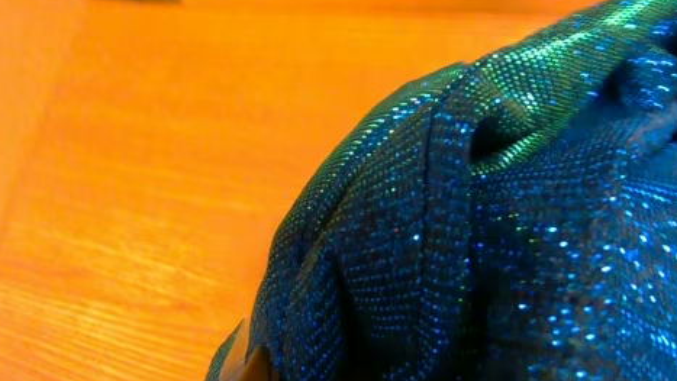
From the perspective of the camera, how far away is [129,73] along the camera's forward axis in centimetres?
42.6

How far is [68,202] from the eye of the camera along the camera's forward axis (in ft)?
1.32

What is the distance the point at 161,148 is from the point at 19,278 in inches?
6.81

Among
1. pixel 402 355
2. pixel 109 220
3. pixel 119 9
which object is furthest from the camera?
pixel 119 9

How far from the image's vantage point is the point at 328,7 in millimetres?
388

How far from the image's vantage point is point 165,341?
1.119 feet

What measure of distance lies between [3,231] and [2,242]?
11 millimetres

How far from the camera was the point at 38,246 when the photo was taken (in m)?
0.40

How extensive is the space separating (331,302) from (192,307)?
0.29 meters

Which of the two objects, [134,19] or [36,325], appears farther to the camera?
[134,19]

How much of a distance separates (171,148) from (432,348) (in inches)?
13.92

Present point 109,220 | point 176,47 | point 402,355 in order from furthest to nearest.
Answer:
point 176,47 > point 109,220 > point 402,355

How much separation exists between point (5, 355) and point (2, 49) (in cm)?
26.6

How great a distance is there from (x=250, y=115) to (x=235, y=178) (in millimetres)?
54

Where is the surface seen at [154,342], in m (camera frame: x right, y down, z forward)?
(-0.140, 0.115, 0.343)

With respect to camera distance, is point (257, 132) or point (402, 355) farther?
point (257, 132)

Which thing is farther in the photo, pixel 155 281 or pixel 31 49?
pixel 31 49

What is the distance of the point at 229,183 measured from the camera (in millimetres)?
367

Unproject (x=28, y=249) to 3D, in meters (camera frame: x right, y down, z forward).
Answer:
(-0.277, 0.053, 0.397)

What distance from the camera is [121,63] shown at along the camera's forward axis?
0.43 metres

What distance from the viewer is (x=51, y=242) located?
0.39 metres

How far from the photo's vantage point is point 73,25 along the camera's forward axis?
0.46m

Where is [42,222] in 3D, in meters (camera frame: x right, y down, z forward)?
(-0.266, 0.028, 0.402)
